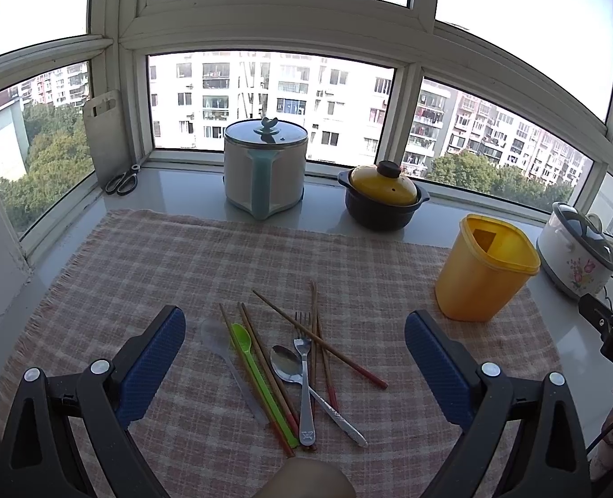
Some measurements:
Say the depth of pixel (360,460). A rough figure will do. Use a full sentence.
Relative to the camera, pixel (360,460) sits at a depth of 9 inches.
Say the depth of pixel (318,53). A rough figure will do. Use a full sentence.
Relative to the camera, pixel (318,53) sits at a depth of 20 inches.
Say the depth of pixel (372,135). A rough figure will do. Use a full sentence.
Relative to the camera, pixel (372,135) sits at a depth of 26 inches.
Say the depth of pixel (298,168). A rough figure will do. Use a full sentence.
Relative to the camera, pixel (298,168) sits at a depth of 21 inches.
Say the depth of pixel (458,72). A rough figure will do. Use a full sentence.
Relative to the camera, pixel (458,72) sits at a depth of 18 inches.
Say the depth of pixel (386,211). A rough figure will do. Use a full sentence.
Relative to the camera, pixel (386,211) sits at a depth of 20 inches.
